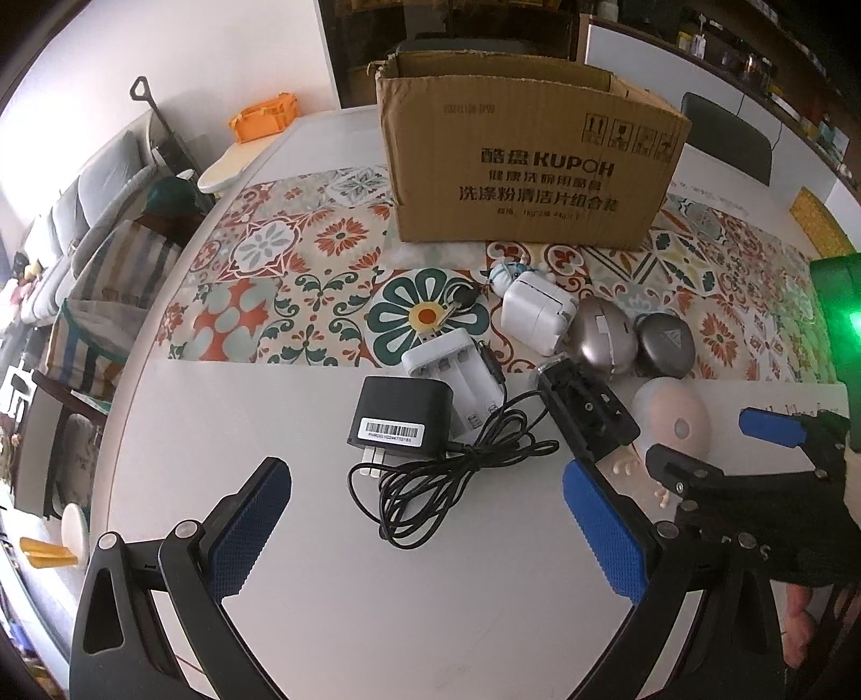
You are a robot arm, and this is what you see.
the white plug adapter at [536, 313] span across = 5 centimeters
required jaw opening for the black power adapter at [401, 418] = 5 centimeters
depth of the open cardboard box = 19 centimeters
closer one (the white table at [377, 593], the white battery charger) = the white table
